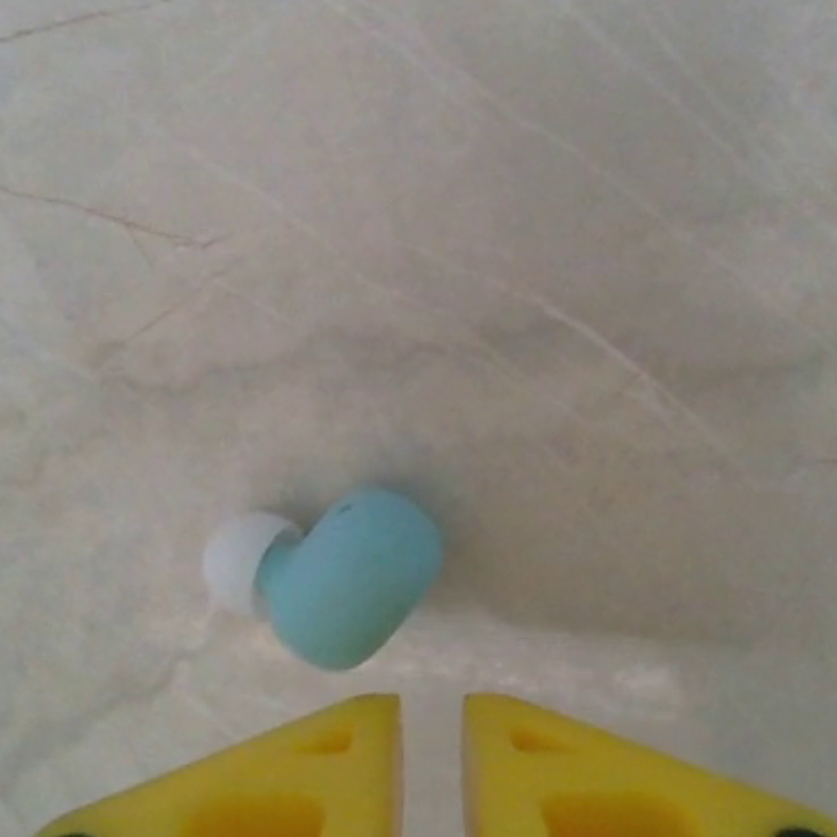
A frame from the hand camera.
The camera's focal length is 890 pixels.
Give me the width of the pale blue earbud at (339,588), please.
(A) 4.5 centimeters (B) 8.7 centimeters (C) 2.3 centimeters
C
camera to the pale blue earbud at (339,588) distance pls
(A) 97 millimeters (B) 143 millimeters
A
